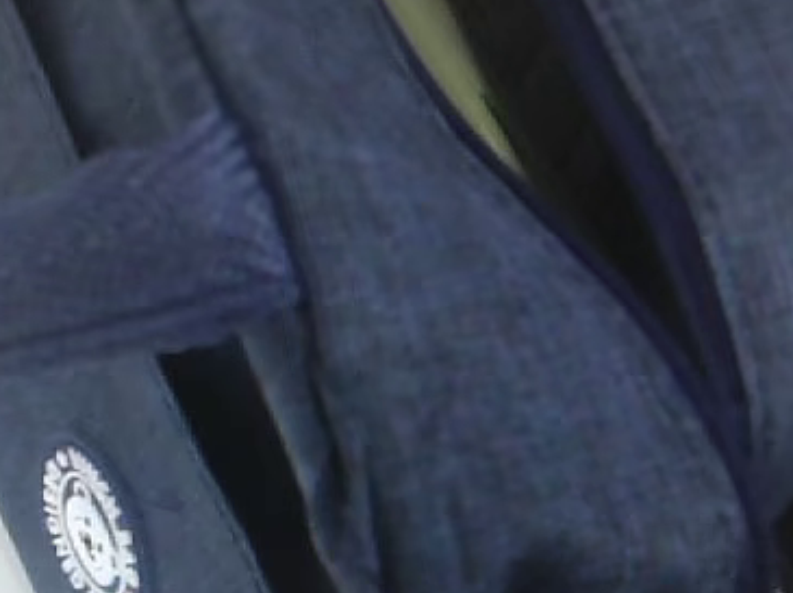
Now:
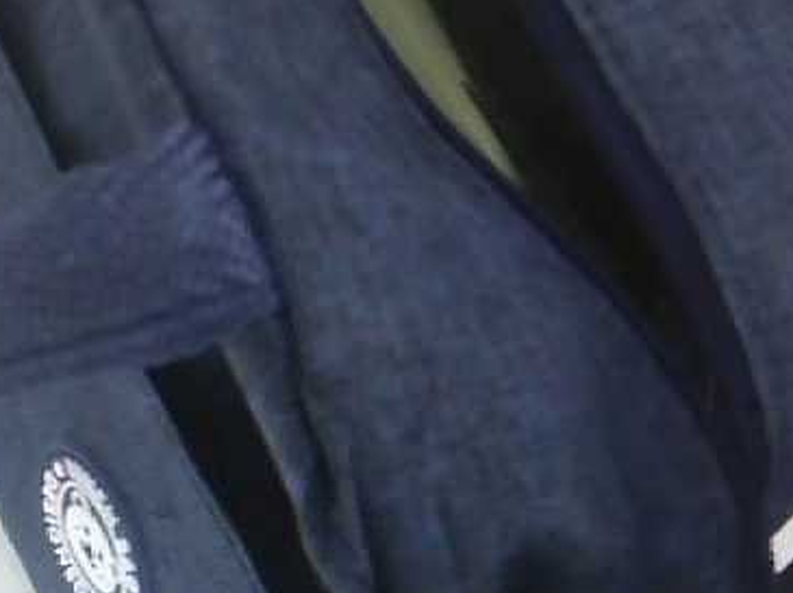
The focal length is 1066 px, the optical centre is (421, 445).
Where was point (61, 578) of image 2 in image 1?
[58, 569]
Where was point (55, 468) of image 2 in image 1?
[58, 458]
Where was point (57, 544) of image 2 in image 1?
[56, 534]
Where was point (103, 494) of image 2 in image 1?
[106, 485]
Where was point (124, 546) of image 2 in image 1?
[125, 538]
